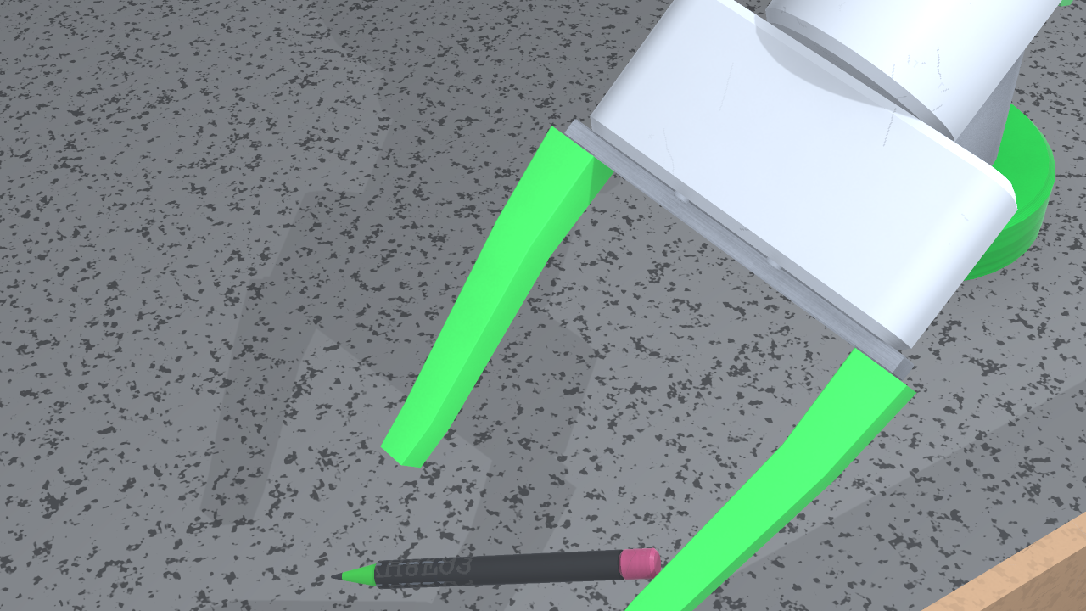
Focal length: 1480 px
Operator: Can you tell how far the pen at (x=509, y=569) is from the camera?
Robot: 17.2 in.
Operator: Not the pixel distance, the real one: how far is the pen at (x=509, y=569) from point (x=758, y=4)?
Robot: 21.4 in.
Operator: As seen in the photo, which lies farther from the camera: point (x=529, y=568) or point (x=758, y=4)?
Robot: Point (x=758, y=4).
